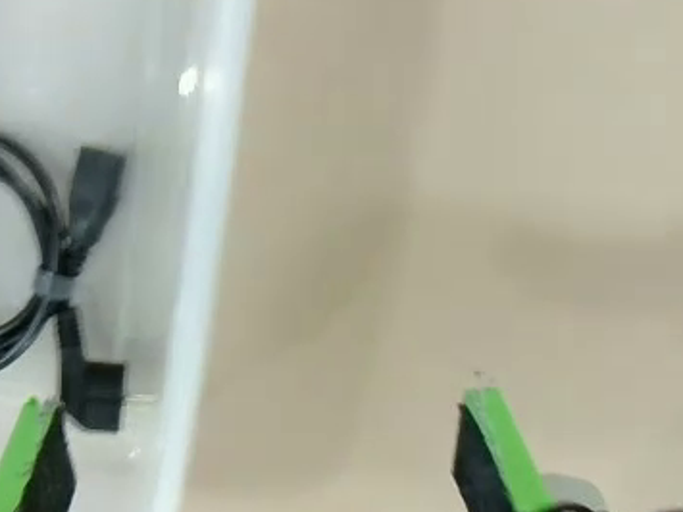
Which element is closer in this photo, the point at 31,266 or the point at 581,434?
the point at 31,266

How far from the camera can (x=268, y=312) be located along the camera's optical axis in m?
0.371

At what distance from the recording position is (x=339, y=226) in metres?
0.360

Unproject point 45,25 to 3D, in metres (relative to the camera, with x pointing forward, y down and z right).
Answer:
(0.311, -0.114, -0.145)

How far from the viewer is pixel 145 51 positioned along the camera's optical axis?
319mm

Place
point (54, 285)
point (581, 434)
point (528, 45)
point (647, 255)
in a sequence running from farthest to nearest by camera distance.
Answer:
point (581, 434), point (647, 255), point (528, 45), point (54, 285)

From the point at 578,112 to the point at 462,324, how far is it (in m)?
0.131

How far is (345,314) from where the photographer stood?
0.375 m

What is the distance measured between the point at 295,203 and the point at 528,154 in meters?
0.125

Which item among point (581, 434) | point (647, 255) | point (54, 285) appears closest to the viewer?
point (54, 285)

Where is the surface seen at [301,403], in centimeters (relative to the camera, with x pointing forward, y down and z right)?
(38.8, 8.3, -2.2)

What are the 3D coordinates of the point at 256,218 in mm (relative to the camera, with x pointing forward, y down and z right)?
(356, -19, -43)

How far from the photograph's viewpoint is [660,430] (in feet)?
1.357

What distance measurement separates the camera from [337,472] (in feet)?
1.322

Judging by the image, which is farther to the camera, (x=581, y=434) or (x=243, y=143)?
(x=581, y=434)

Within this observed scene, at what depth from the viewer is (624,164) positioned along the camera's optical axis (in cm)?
36.2

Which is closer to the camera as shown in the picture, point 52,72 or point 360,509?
point 52,72

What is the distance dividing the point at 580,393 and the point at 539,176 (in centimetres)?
13.6

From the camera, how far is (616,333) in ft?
1.283

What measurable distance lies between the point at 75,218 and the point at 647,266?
31.2 centimetres

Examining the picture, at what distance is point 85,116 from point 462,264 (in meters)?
0.211

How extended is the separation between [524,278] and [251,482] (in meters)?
0.198

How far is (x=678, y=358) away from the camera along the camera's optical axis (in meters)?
0.400
